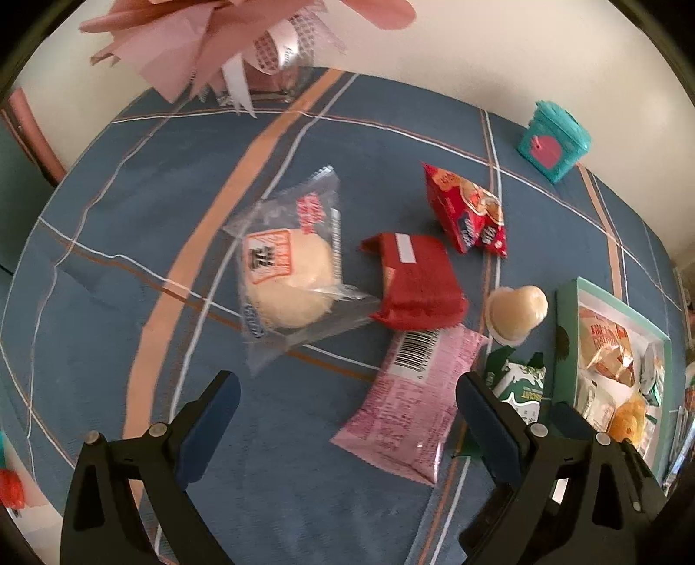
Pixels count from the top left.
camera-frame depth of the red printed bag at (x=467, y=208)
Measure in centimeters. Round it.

around 15 cm

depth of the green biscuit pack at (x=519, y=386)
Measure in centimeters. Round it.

around 13 cm

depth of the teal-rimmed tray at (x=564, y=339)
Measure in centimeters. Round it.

around 16 cm

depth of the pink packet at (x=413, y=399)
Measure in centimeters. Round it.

around 12 cm

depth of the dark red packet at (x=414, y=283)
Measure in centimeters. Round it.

around 14 cm

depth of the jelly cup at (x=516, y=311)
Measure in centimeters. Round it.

around 15 cm

